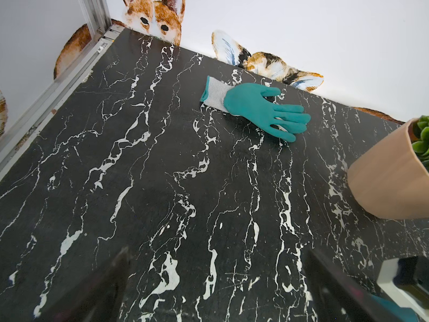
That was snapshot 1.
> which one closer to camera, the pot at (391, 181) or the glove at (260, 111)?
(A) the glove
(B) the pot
B
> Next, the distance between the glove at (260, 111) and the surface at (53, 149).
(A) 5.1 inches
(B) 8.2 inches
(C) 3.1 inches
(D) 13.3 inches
D
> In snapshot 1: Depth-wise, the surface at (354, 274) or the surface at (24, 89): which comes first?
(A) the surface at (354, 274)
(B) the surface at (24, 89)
A
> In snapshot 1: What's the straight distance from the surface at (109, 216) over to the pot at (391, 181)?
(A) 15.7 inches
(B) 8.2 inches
A
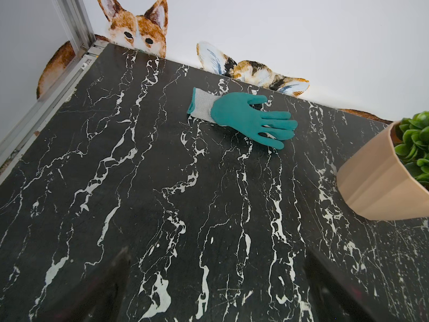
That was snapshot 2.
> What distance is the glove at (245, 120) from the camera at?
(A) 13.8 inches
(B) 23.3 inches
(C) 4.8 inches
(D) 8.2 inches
A
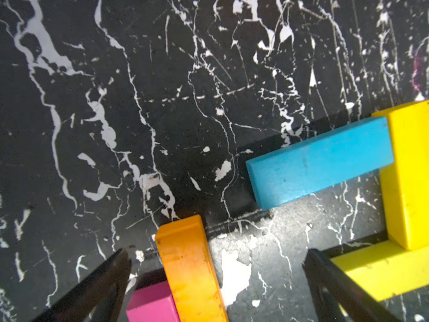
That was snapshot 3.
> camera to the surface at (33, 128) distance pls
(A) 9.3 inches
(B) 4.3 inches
B
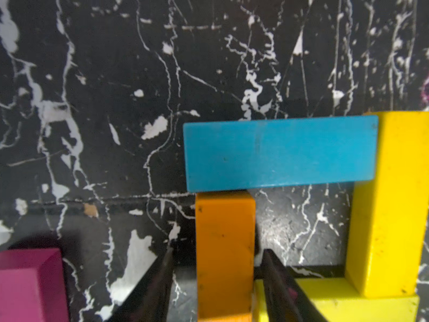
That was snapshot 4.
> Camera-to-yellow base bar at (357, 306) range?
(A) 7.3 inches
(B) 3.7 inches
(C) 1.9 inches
B
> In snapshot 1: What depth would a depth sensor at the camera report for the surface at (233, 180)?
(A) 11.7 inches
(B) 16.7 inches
A
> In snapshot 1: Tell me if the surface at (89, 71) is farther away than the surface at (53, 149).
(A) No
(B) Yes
B
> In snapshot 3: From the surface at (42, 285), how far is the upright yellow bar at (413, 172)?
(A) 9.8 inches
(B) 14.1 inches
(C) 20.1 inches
A
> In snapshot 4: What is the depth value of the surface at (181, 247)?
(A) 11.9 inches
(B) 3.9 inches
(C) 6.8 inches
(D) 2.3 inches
B
